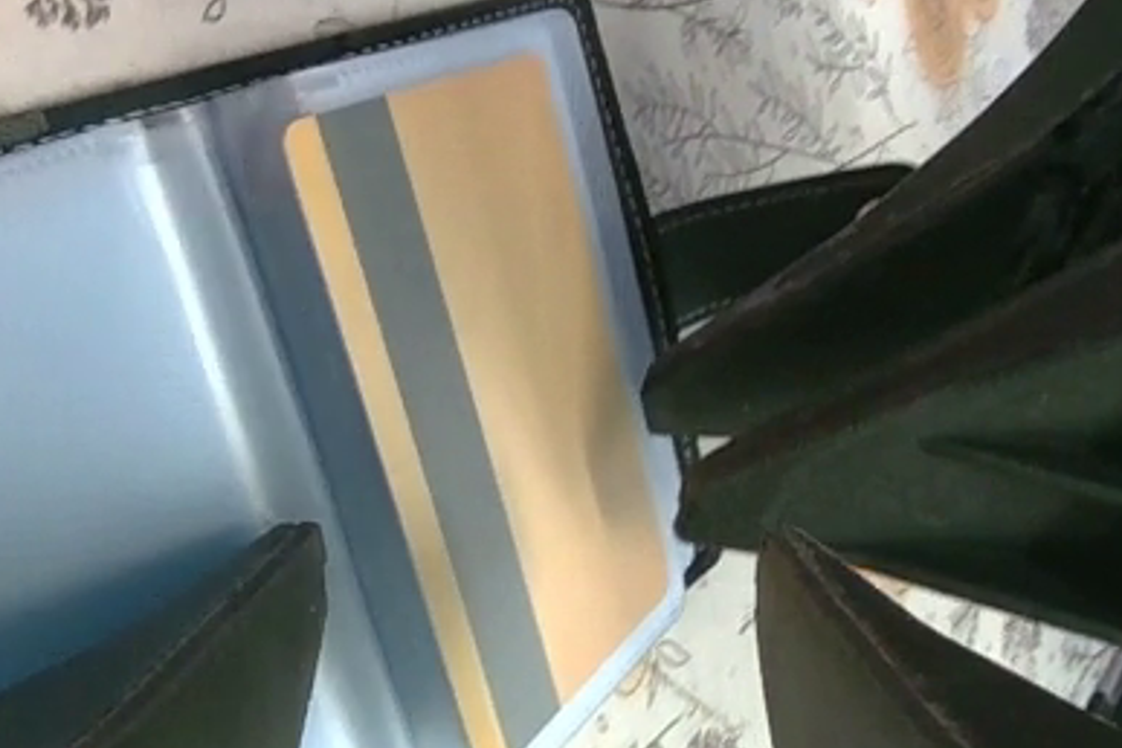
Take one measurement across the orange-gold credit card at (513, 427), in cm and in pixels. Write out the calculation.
Physical size ≈ 8.5 cm
Endpoints: (410, 92), (591, 676)
Size in the image = sqrt((591 - 410)^2 + (676 - 92)^2) = 611 px
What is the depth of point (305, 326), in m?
0.14
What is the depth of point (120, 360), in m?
0.13
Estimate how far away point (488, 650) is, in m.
0.16
